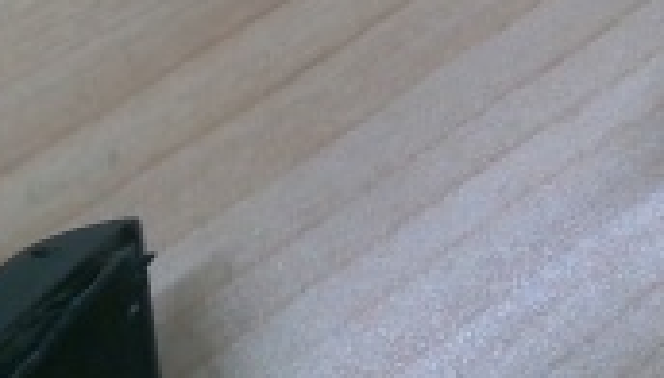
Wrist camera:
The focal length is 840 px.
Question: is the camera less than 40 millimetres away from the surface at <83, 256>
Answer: No.

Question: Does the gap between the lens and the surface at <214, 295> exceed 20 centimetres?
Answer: No.

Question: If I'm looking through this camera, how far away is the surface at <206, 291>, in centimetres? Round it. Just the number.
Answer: 11

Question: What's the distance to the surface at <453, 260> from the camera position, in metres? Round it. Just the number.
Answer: 0.10

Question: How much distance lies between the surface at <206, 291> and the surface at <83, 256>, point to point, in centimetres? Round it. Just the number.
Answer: 3

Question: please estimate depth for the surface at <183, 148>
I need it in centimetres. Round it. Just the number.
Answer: 12

